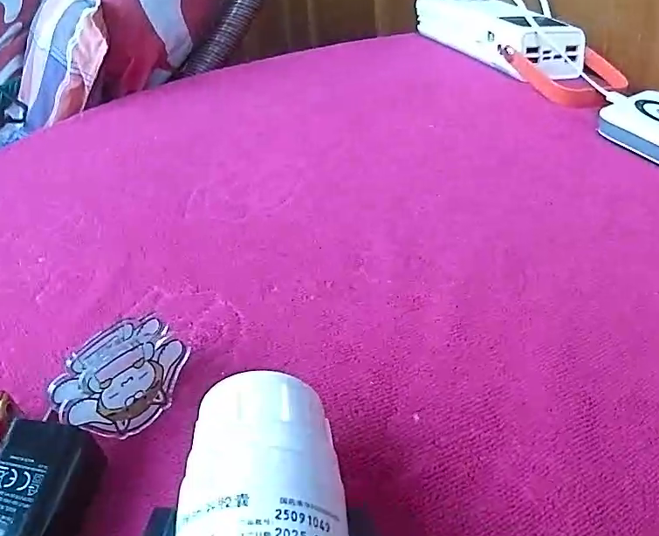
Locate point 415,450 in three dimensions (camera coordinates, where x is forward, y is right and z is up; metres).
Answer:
(0.140, 0.024, -0.049)

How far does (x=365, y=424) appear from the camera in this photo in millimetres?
148

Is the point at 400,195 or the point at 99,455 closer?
the point at 99,455

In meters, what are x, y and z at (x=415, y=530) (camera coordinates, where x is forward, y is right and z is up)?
(0.122, 0.023, -0.064)

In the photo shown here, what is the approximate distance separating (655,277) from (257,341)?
16.0cm

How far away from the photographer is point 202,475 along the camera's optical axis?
10.1 cm

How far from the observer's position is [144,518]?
0.127 meters

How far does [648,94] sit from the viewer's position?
0.309 metres

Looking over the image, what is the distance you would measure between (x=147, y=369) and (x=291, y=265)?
77 millimetres

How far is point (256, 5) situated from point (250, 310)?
336 mm

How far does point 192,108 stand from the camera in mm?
351

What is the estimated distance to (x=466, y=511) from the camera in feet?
0.409

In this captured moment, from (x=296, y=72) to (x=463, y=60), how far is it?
131 millimetres

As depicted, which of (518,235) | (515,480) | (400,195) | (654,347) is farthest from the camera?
(400,195)

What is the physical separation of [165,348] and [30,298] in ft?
0.321

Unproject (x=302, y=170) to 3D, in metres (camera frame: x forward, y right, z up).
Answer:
(0.268, -0.013, 0.049)

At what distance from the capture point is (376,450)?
14.1 cm

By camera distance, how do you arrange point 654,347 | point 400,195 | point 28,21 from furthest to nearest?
point 28,21, point 400,195, point 654,347

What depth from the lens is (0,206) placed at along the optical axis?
28.3cm

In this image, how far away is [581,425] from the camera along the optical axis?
5.57 inches

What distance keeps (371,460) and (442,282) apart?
78mm

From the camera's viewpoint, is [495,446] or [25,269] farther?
[25,269]

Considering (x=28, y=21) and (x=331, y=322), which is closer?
(x=331, y=322)
